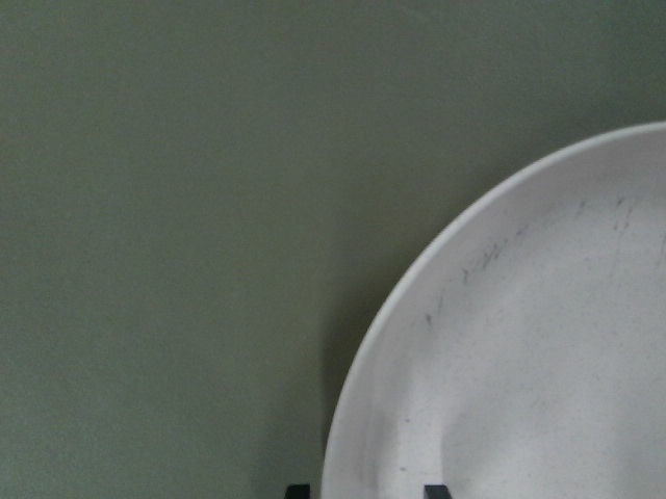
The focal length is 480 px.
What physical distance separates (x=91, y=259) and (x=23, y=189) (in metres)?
0.030

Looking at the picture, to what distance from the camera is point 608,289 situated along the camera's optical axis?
16.5cm

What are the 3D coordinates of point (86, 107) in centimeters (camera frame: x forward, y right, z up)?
(15.1, -7.7, 4.5)

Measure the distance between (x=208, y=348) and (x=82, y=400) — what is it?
1.73 inches

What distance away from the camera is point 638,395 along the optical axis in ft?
0.550

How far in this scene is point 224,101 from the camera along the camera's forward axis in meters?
0.155

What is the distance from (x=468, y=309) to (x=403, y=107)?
0.229 ft

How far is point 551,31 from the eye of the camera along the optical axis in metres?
0.163

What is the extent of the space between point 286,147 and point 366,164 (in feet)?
0.089

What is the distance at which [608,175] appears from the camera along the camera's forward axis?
0.502 ft

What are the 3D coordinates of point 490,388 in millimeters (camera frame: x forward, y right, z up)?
(163, 53, -46)

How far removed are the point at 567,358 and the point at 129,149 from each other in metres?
0.161

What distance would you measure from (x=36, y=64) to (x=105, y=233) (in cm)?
5.5

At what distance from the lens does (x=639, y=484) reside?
168 mm

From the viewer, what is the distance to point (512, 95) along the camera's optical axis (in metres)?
0.164

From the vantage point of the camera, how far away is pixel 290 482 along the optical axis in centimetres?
16.7

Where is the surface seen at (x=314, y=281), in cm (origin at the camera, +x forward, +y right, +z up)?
(16.2, -0.6, -1.0)

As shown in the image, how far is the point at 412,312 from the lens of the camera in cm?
14.9
